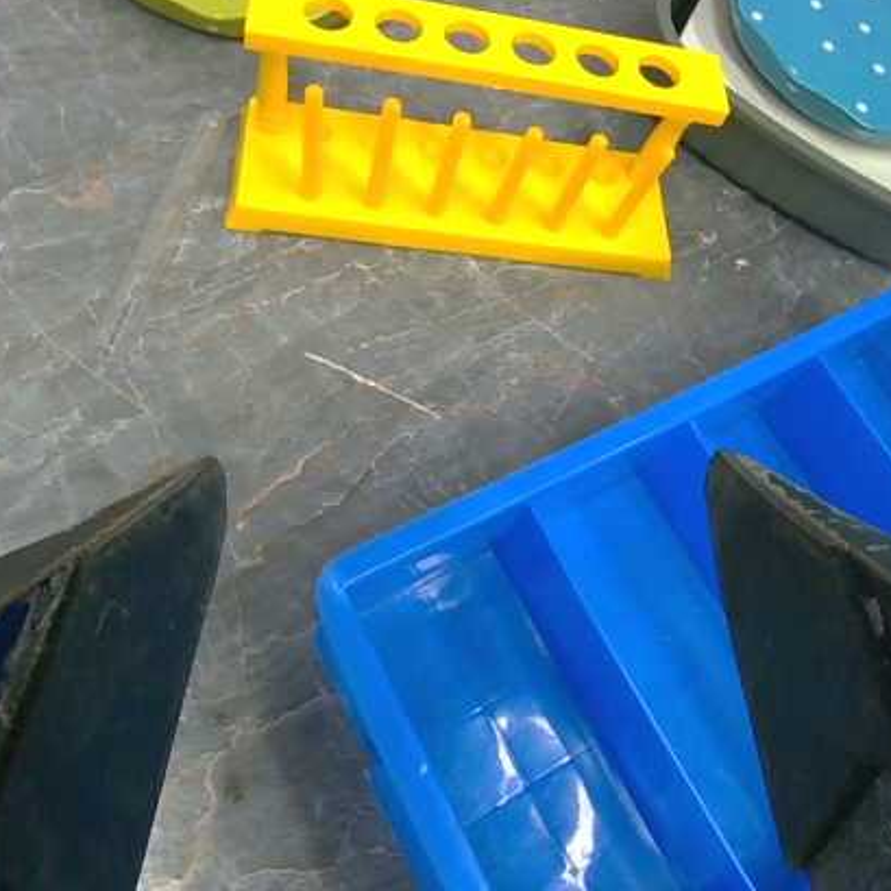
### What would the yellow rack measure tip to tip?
0.21 m

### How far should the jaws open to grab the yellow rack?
0.11 m

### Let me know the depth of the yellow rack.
0.41 m

